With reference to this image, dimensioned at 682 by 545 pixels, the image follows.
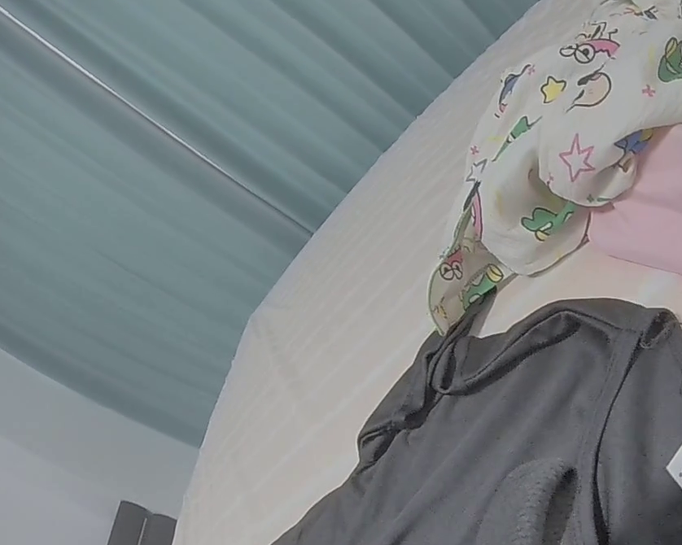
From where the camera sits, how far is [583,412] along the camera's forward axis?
0.586 feet

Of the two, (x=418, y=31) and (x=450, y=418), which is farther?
(x=418, y=31)

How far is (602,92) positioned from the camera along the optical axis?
20.3 centimetres

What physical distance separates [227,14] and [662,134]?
5.139 ft

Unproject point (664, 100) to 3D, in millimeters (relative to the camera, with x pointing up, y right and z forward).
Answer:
(102, 161, 176)

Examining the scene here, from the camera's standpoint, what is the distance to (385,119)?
1.532 m

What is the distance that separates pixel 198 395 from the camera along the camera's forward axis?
2374 mm

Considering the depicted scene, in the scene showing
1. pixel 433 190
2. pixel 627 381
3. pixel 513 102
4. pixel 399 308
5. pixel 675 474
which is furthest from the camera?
pixel 433 190

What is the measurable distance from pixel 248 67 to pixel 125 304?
4.003 feet

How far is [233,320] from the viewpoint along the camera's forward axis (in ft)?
6.827

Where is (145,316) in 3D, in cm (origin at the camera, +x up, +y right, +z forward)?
(-18.4, -96.2, 211.2)

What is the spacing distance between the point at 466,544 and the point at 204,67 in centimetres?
167.3

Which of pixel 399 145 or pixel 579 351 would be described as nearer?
pixel 579 351

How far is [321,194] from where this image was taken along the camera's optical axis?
1.708m

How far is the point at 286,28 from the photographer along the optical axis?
4.652ft

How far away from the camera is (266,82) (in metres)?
1.519

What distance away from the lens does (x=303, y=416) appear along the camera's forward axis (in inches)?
21.34

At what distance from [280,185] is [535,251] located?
1.528 m

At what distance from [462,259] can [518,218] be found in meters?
0.057

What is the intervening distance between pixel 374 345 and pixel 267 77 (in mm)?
1325

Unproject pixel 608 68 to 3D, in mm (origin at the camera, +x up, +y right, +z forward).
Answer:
(131, 146, 210)

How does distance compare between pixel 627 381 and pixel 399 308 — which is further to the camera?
pixel 399 308

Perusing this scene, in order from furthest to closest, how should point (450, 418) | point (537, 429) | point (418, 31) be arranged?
point (418, 31)
point (450, 418)
point (537, 429)
